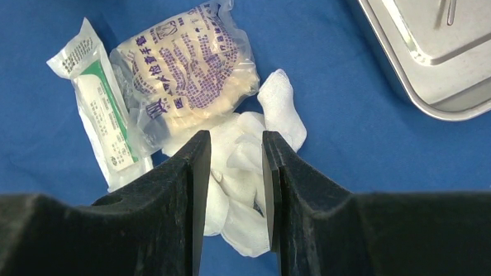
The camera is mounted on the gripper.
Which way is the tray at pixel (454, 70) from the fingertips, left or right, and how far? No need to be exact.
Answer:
Right: 6 in
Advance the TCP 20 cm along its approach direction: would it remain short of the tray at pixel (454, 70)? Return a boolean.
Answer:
False
